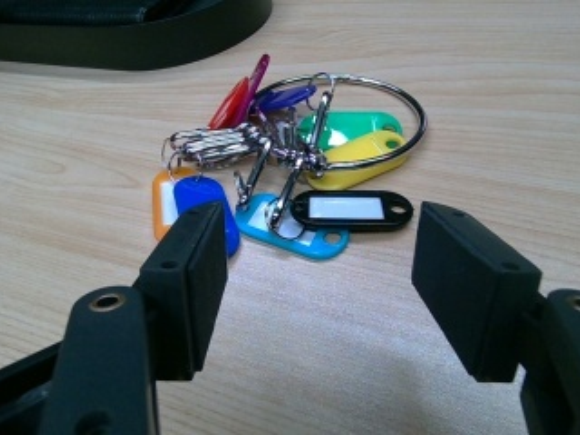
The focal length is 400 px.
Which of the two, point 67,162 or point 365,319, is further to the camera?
point 67,162

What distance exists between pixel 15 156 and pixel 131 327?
0.21 meters

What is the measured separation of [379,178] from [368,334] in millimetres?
71

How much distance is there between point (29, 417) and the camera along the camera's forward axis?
58 mm

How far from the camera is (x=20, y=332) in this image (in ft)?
0.47

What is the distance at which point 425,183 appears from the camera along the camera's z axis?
166 mm

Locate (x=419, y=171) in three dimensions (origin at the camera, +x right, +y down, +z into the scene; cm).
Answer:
(5.6, -2.0, 17.1)

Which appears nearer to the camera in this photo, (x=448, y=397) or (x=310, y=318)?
(x=448, y=397)

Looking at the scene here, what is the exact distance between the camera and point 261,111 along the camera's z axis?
0.19 metres

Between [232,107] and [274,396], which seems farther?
[232,107]

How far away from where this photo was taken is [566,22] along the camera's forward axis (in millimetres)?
234

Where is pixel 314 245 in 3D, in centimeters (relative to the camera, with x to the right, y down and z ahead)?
(0.9, 1.1, 14.8)

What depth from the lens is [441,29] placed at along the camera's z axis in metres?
0.25

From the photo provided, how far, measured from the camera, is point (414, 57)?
9.08 inches

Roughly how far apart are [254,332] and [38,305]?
8.7 centimetres

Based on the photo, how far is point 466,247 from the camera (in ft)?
0.26

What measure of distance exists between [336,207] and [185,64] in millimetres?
169
